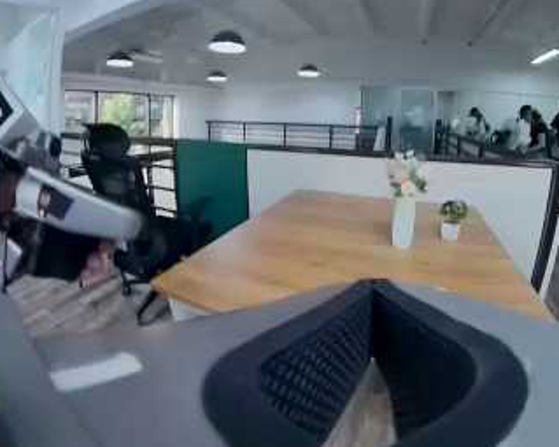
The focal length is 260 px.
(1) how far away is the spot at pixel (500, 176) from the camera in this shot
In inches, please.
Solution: Approximately 39.9 inches.
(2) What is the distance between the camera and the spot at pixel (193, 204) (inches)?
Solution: Approximately 66.0 inches.
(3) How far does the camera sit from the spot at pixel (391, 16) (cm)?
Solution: Approximately 384.9 centimetres.
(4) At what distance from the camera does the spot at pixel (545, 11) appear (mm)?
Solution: Approximately 1900 millimetres.
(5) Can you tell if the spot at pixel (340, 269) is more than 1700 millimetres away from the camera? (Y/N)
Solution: N.
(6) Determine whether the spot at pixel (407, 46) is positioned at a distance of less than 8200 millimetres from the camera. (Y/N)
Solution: Y.
